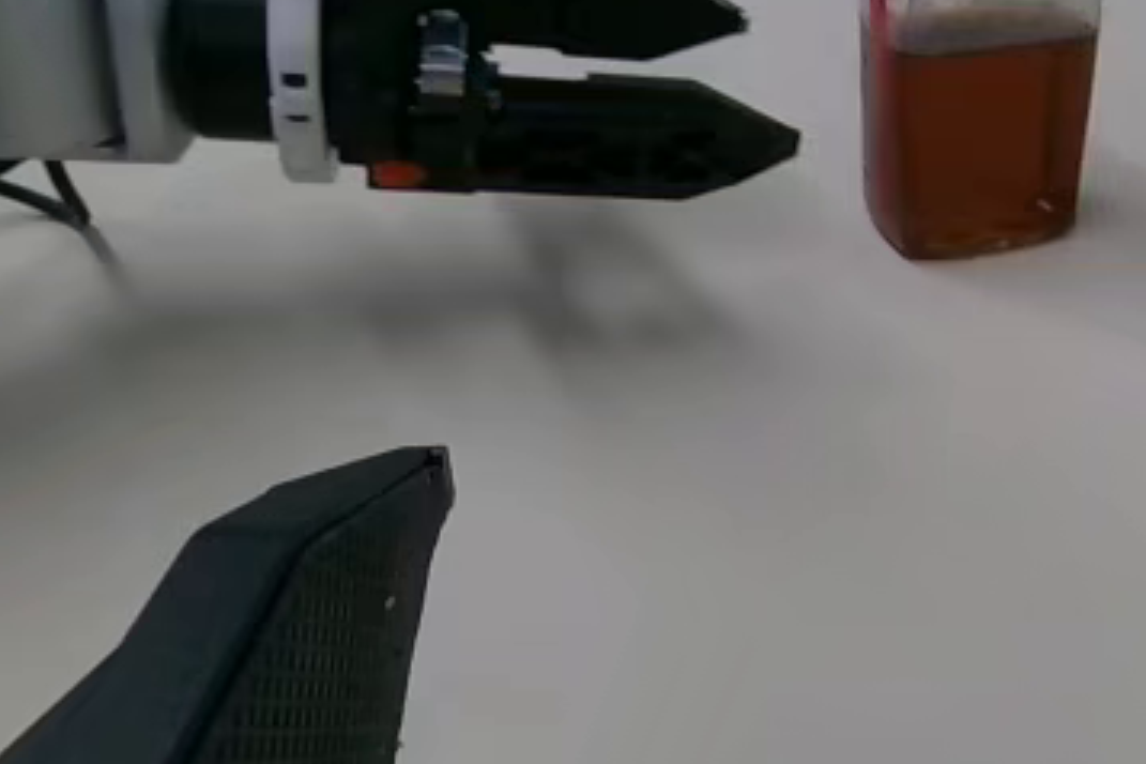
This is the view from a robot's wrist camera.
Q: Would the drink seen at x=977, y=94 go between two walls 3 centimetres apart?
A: Nope.
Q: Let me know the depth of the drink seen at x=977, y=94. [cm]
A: 33.6 centimetres.
